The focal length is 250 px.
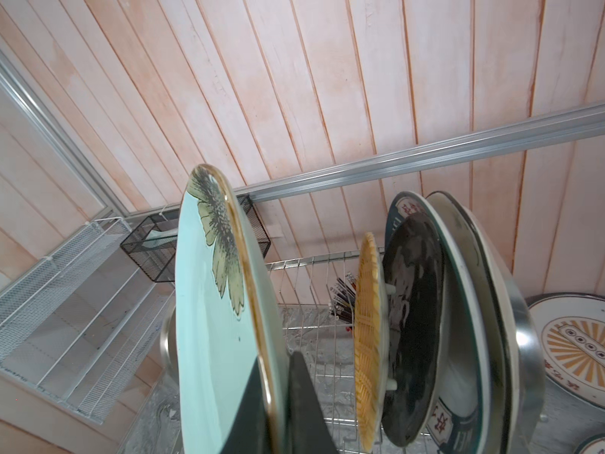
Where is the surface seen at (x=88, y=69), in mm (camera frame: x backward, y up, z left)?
(-486, 314, 454)

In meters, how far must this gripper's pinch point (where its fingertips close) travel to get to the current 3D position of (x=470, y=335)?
0.124

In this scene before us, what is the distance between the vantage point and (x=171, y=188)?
63.5 centimetres

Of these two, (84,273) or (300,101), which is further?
(84,273)

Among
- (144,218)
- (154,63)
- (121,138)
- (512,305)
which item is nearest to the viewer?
(512,305)

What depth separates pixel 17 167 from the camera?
19.99 inches

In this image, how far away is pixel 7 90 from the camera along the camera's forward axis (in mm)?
494

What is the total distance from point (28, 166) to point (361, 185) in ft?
2.476

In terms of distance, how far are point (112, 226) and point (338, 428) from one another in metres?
0.676

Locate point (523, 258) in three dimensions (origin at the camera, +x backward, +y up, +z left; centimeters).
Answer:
(-52.9, -5.5, -41.5)

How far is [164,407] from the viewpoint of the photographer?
0.648 metres

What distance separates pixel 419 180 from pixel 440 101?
12.7 cm

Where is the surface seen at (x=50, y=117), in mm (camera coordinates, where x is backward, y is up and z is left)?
(-556, 252, 618)

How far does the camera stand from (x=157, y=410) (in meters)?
0.650

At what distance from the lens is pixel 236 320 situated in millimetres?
150

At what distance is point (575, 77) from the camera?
0.356 m

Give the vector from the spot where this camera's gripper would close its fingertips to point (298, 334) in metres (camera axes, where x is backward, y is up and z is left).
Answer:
(-0.594, -0.220, 0.005)

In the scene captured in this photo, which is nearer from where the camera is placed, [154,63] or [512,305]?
[512,305]

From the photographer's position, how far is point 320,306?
0.734 metres

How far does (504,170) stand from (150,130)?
2.256ft

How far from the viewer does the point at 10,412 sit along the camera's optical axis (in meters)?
0.473

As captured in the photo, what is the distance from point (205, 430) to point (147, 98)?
1.867ft

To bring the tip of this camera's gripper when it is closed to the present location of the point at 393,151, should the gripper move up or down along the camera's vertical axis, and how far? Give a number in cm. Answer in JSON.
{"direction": "up", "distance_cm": 16.8}

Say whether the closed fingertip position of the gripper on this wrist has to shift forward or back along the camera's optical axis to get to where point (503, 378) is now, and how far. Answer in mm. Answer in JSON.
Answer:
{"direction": "forward", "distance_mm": 51}

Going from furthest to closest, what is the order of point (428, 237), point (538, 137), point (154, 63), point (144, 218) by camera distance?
point (144, 218) > point (154, 63) > point (538, 137) > point (428, 237)

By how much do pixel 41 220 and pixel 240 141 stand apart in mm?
514

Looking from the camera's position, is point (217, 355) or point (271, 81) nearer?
point (217, 355)
